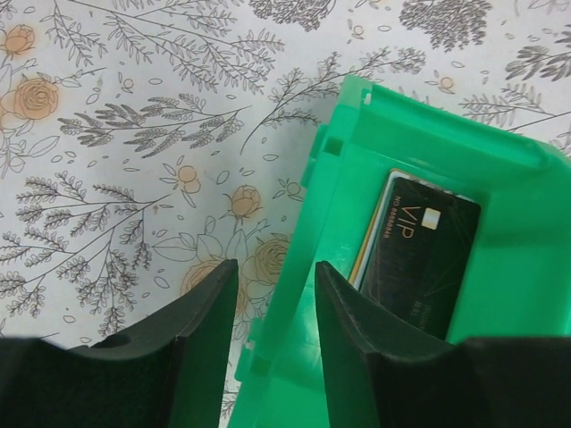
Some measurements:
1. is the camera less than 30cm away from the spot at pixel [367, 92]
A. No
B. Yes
B
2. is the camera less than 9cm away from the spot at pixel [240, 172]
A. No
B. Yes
A
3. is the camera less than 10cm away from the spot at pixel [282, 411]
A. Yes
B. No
B
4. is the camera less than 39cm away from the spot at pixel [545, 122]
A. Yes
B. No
A
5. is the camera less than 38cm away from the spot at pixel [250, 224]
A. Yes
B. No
A
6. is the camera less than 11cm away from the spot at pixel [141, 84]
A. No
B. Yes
A
